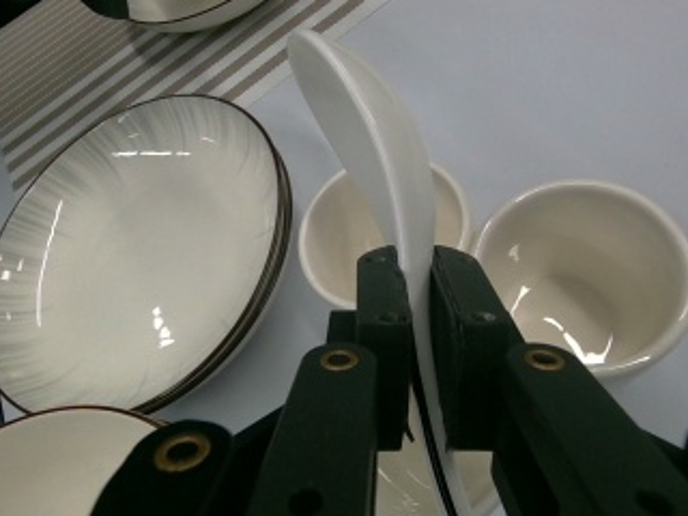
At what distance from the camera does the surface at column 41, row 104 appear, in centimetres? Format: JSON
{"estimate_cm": 40}
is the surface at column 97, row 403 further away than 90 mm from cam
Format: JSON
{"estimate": true}
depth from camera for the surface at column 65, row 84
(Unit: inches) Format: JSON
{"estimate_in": 16}
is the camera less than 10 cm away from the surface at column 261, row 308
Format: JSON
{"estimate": false}
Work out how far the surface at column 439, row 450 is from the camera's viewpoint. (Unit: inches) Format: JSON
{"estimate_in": 3}
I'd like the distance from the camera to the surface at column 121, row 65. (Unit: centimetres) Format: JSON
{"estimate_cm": 38}
